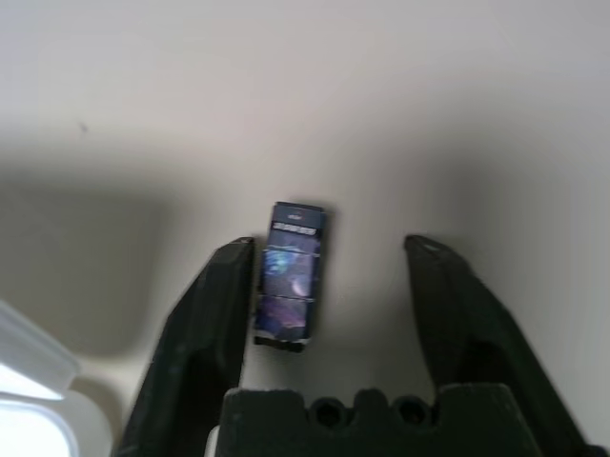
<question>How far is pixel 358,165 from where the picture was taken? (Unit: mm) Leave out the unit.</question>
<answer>124</answer>
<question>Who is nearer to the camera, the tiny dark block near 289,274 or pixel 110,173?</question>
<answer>tiny dark block near 289,274</answer>
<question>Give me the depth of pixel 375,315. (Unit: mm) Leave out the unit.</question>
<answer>117</answer>
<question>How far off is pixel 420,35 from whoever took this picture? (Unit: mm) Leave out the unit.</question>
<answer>130</answer>
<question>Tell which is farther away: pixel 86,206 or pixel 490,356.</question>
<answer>pixel 86,206</answer>
